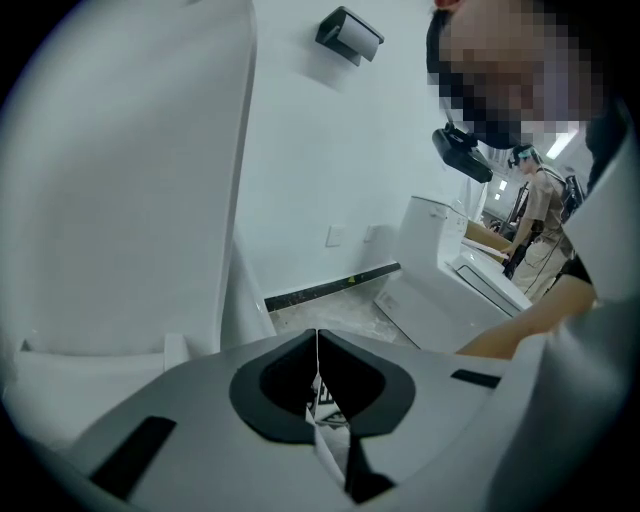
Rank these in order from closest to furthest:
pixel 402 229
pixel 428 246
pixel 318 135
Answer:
pixel 318 135, pixel 428 246, pixel 402 229

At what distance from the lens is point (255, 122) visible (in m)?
0.277

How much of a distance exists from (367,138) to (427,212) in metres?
0.347

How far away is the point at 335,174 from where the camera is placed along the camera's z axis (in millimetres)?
467

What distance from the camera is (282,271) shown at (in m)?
0.577

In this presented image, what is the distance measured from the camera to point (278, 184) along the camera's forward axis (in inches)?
15.66

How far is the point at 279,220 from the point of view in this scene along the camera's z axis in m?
0.460

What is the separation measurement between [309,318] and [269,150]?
669 mm

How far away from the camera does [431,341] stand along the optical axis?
0.509m

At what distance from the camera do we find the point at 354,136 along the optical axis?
41.8cm

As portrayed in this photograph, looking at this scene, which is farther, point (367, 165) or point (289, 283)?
point (289, 283)

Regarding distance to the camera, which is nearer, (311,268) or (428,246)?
(428,246)

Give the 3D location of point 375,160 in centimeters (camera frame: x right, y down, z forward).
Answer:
(23.2, -37.8, 51.2)

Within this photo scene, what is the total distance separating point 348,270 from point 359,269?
0.088m

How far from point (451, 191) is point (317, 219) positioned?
4.841 feet

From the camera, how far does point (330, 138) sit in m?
0.389

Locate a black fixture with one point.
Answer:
[349,35]

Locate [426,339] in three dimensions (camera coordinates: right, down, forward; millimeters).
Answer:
(483, 364, 527)
